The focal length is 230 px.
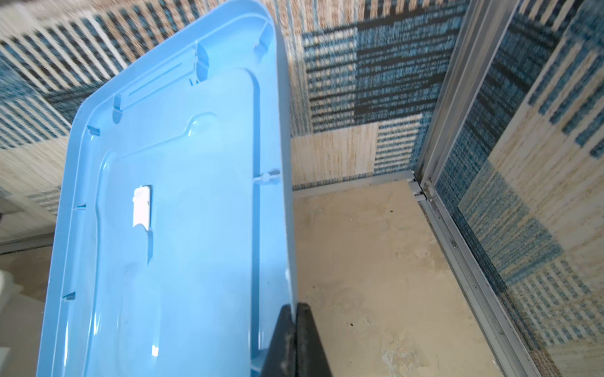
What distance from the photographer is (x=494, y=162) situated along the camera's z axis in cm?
31.4

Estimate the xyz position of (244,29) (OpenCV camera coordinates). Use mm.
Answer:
(-37, -95, 146)

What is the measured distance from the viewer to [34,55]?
0.868 ft

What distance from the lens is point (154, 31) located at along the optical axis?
263 mm

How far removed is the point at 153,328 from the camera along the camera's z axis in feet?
0.486

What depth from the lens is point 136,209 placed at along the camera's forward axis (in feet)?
0.571

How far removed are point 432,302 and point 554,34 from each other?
11.71 inches

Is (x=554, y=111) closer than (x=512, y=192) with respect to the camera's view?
Yes

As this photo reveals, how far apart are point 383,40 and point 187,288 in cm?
33.2

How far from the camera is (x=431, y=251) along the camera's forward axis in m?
0.354

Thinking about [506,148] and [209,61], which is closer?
[209,61]

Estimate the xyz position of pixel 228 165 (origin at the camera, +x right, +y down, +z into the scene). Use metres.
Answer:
(-0.045, -0.013, 0.139)

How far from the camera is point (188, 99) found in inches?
6.54

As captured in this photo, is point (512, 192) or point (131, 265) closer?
point (131, 265)

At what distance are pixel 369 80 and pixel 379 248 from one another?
23.8 centimetres

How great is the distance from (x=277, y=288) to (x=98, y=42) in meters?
0.342

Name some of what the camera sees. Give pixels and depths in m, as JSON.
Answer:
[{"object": "patterned wall", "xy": [59, 69], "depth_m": 0.279}]

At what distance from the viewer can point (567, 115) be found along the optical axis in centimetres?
22.2
